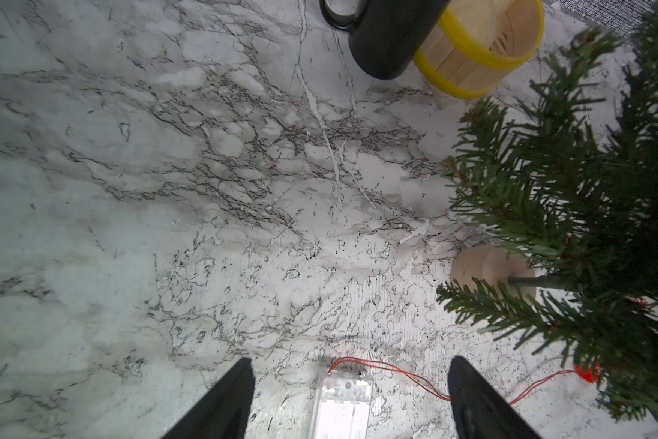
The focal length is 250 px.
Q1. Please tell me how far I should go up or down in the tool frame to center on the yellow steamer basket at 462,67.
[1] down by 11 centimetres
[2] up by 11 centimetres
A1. 2

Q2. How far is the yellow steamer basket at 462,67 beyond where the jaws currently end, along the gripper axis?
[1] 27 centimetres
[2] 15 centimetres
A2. 1

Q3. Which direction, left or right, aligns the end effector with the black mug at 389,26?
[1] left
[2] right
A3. 2

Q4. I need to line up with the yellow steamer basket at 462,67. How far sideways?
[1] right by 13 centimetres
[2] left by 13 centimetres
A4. 1

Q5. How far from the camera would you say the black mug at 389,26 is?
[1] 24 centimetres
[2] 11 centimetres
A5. 1

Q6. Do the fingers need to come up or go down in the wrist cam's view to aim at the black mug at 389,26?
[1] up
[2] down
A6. 1

